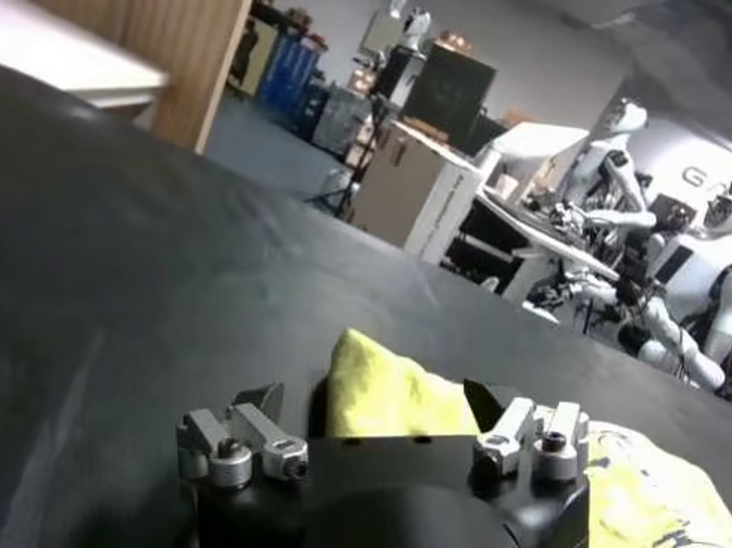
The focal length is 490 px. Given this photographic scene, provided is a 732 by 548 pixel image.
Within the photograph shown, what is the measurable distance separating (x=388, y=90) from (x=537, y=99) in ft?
15.123

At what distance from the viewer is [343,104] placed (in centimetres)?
597.1

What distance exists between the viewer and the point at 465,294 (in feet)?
1.887

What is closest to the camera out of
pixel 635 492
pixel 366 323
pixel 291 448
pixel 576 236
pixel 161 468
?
pixel 291 448

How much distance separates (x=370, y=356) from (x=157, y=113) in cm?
103.8

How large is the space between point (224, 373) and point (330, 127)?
613.1 centimetres

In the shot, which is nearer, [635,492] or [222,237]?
[635,492]

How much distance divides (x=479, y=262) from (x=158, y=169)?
371.7 cm

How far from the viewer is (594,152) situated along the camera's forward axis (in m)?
2.851

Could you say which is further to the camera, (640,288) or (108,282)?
(640,288)

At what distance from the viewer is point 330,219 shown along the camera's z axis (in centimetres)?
58.0

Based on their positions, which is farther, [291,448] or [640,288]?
[640,288]

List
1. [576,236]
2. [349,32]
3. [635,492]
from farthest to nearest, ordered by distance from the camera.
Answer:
[349,32] → [576,236] → [635,492]

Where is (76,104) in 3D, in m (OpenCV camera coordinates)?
(-0.308, -0.180, 0.512)

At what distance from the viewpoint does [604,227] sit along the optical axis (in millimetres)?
2729

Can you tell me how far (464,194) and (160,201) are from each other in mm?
941

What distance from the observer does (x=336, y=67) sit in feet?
21.852

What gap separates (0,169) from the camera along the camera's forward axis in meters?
0.324

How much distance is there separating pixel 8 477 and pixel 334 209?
145.52 inches

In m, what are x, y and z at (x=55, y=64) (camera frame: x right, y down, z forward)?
(-0.432, -0.292, 0.670)

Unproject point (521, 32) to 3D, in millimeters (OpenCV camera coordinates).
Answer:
(2151, -3354, 6797)

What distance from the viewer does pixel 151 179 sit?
0.430 m

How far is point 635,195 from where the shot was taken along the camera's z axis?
106.70 inches
